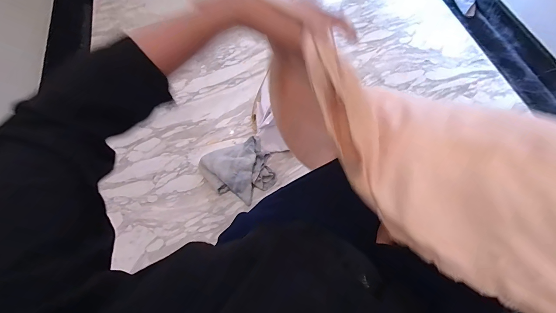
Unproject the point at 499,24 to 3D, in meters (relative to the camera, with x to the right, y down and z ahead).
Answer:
(1.107, -0.659, 1.476)

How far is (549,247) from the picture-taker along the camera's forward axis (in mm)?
304

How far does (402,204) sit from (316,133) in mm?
268

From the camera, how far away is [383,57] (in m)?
1.472

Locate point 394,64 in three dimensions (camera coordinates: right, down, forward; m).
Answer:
(0.571, -0.453, 1.452)

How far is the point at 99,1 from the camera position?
1.739 metres

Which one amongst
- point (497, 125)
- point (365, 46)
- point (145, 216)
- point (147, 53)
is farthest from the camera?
point (365, 46)

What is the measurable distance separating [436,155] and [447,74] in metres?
1.216

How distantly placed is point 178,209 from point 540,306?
1122mm

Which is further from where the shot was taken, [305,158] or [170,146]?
[170,146]

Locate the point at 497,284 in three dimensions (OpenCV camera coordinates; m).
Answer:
(0.236, 0.138, 0.318)

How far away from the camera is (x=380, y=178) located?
447 mm

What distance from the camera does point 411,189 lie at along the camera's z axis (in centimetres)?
41.6

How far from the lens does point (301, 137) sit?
0.644 meters

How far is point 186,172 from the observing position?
1.272m

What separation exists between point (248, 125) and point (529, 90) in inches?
50.73

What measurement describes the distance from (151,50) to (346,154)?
11.36 inches

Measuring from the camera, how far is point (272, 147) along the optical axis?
1.275 meters

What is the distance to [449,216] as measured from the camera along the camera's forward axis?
14.80 inches

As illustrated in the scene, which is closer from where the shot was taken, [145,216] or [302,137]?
[302,137]

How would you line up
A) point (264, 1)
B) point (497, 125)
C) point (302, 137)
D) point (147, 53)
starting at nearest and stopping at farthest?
point (264, 1), point (147, 53), point (497, 125), point (302, 137)

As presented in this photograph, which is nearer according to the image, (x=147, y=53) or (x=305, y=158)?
(x=147, y=53)

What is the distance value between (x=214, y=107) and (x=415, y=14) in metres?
1.183
